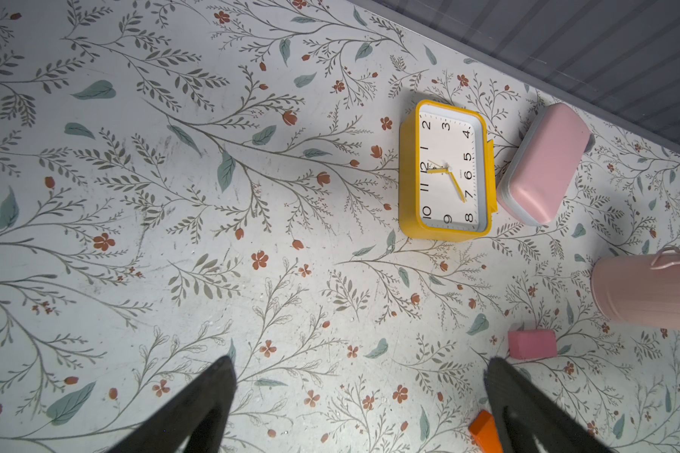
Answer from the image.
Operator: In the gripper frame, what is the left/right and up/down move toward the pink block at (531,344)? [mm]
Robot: Move 204 mm right and 168 mm down.
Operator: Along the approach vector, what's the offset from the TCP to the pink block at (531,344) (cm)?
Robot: Estimated 15.0 cm.
